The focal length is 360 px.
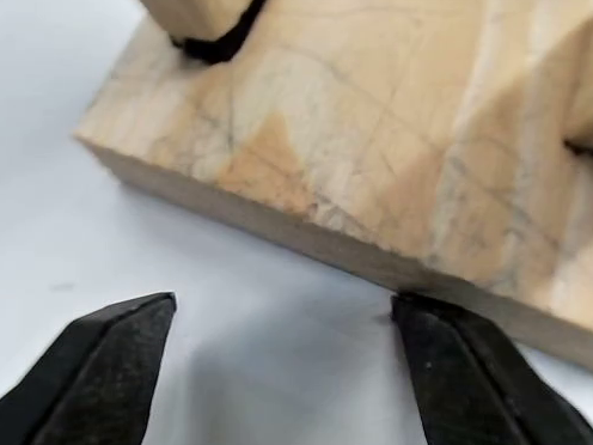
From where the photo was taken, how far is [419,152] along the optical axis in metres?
0.09

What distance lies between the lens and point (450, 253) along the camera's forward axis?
0.08 m

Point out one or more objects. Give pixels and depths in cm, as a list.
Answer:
- seat board (360, 134): 8.8 cm

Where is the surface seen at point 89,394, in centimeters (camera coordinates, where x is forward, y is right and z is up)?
(5.6, -3.5, -2.9)

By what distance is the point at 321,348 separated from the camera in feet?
0.32

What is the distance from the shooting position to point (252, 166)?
0.292ft

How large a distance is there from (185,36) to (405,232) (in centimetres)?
7.4

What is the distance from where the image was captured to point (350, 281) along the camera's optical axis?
10.4cm

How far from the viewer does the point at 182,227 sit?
0.372ft

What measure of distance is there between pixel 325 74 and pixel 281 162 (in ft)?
0.08

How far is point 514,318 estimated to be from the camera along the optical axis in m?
0.08

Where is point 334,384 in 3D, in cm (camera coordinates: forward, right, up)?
(9.4, 1.0, -4.4)

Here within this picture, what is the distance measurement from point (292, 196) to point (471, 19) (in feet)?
0.20

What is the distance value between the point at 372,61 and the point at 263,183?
40 mm

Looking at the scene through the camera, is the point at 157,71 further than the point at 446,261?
Yes

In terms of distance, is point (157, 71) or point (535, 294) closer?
point (535, 294)

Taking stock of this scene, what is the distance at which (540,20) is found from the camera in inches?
3.64
